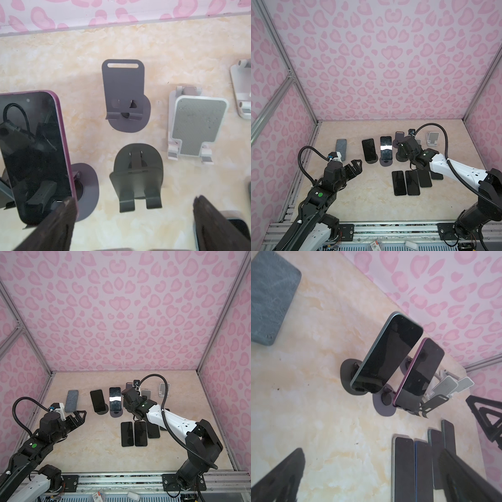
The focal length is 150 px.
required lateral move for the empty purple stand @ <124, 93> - Left.
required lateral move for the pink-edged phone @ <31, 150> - Left.
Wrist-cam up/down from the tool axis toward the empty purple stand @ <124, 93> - Up.
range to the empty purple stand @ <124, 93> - 23 centimeters.
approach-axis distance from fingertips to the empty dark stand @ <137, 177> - 6 centimeters.
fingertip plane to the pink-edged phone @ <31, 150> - 7 centimeters.
